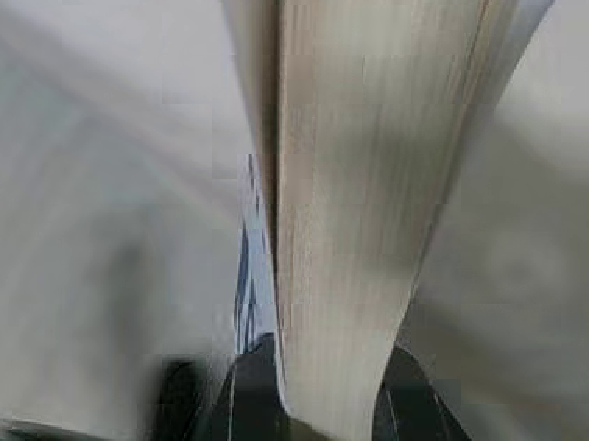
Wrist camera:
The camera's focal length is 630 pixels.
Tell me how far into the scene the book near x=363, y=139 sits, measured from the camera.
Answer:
7.2 cm
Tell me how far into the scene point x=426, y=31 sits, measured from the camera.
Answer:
7.0 cm
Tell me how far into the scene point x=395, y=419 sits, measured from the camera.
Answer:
7.5 cm
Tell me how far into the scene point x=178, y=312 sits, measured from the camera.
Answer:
71.4 cm
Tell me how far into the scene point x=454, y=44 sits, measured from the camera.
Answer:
7.1 cm
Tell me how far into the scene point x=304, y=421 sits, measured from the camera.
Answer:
7.7 cm
